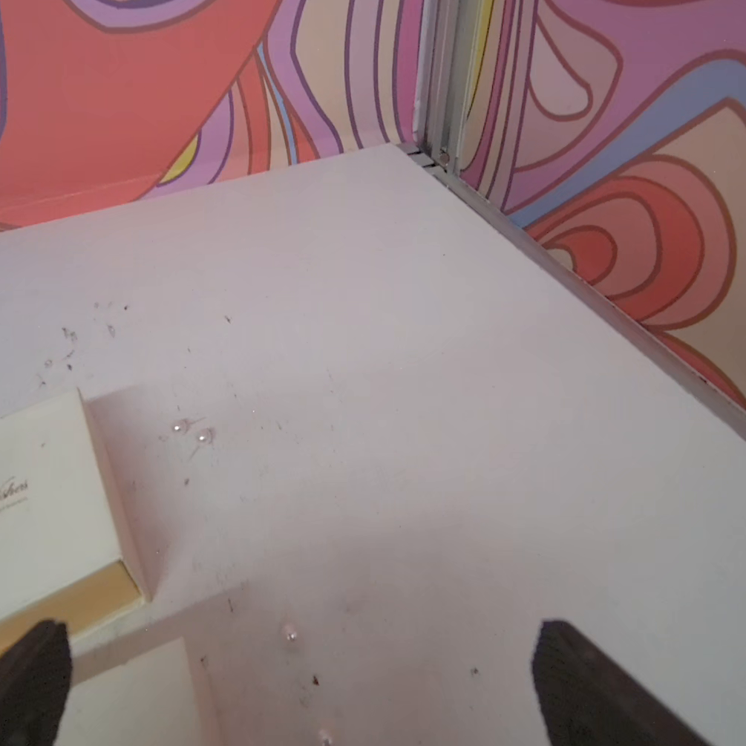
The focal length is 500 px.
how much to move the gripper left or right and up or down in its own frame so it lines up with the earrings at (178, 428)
In the gripper's frame, pointing the fingers straight at the earrings at (178, 428) calls for a shift of 6.5 cm to the left and 5.4 cm down.
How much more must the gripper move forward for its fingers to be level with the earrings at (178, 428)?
In the pointing direction, the distance still to close between the jaws and the earrings at (178, 428) is 15.3 cm.
